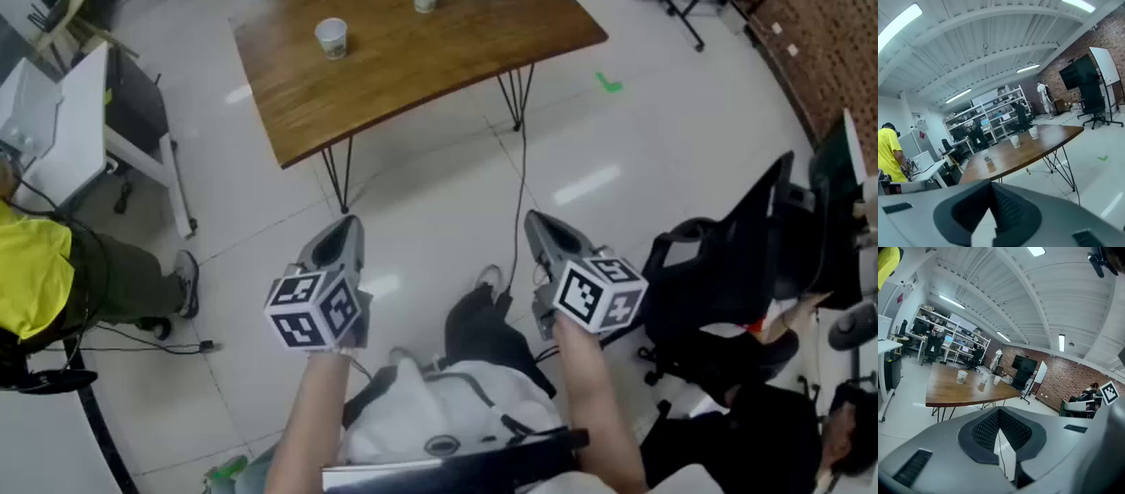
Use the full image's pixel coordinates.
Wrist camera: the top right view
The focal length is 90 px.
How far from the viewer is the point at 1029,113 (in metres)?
3.934

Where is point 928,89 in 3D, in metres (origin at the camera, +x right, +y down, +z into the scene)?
(-2.225, -1.130, 2.196)

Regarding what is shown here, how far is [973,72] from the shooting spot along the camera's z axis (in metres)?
2.972

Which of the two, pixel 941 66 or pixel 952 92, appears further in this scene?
pixel 952 92

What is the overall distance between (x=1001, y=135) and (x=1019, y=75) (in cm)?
322.8

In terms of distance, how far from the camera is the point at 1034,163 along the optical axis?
4.956 feet

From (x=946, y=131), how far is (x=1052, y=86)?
18.222ft

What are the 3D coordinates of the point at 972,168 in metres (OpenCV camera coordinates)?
(-0.242, 0.377, 0.667)

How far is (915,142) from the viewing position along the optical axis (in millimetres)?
1185

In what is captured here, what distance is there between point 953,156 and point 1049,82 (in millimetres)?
5599

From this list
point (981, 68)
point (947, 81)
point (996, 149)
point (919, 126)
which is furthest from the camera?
point (981, 68)

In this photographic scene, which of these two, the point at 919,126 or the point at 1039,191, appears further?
the point at 919,126

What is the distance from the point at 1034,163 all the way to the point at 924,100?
3.842 metres

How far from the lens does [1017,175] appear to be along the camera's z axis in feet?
4.472

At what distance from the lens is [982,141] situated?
261.9cm

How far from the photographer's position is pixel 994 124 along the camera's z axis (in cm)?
441.2

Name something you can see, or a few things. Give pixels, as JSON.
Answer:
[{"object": "black screen", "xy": [1077, 74]}, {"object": "white board", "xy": [1105, 59]}]

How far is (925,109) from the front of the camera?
242.1cm
